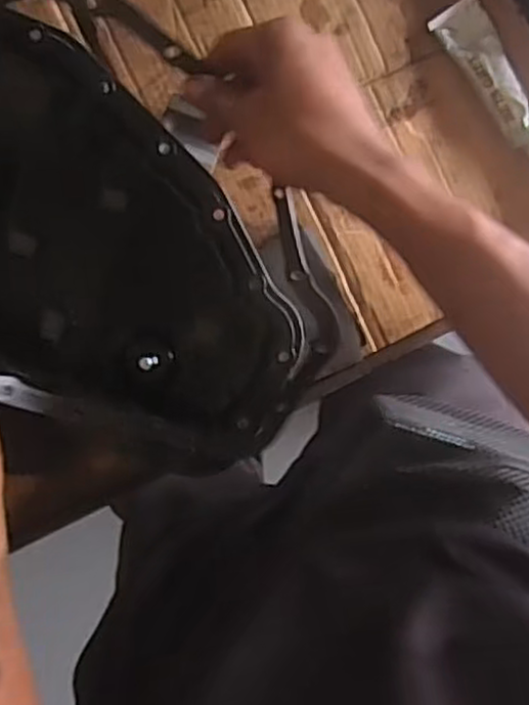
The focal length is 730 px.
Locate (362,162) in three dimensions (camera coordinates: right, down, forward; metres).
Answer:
(0.052, -0.100, 0.377)

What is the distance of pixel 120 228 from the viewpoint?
0.541 m

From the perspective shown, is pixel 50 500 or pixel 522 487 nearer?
pixel 522 487

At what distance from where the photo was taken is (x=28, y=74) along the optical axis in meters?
0.498

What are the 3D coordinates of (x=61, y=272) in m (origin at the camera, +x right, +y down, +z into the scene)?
(-0.152, -0.060, 0.546)

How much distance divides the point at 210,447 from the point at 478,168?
0.999 feet

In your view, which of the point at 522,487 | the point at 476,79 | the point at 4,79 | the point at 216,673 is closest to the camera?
the point at 216,673

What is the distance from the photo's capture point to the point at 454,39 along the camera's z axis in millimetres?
555

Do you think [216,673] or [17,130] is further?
[17,130]

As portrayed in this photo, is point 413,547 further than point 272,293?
No

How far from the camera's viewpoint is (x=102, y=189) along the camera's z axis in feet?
1.747

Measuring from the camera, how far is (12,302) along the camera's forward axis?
54.3 centimetres

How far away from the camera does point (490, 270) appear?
364 mm

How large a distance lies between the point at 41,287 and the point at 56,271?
1.6cm

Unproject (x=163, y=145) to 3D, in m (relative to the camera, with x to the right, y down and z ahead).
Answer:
(-0.071, -0.145, 0.503)

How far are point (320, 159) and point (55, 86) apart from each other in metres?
0.230

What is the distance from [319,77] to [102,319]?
256 mm

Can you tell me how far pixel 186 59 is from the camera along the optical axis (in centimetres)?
44.6

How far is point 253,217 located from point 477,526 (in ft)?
0.910

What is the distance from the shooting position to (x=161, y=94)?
1.775ft

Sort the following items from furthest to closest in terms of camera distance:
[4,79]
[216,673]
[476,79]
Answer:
[476,79] → [4,79] → [216,673]

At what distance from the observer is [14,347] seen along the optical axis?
0.548 metres

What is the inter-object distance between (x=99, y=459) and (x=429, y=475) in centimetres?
25.4
